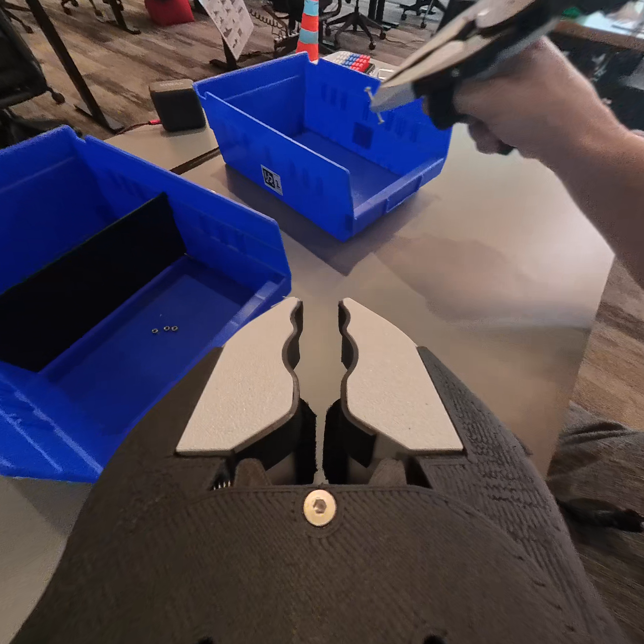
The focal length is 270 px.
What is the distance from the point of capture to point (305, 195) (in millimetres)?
340

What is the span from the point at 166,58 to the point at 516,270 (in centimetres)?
377.1

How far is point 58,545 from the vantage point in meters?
0.189

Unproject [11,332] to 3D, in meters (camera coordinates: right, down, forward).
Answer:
(-0.245, 0.009, 0.214)

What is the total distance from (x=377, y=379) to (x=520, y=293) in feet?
1.084

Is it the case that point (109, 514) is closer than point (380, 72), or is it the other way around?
point (109, 514)

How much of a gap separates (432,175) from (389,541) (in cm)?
44.5

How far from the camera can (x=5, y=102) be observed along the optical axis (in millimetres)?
1287

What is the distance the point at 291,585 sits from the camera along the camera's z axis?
41mm

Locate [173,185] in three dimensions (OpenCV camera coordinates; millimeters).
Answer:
(-141, -130, 257)

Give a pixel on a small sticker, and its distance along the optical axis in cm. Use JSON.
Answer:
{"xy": [270, 180], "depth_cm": 37.6}

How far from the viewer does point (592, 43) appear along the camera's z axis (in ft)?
3.811

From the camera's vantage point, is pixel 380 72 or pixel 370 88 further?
pixel 380 72

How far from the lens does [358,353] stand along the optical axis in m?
0.091

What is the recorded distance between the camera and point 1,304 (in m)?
0.200

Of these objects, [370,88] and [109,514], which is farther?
[370,88]

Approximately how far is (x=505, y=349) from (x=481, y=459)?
0.891 ft

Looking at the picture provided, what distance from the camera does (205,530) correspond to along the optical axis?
0.153 feet
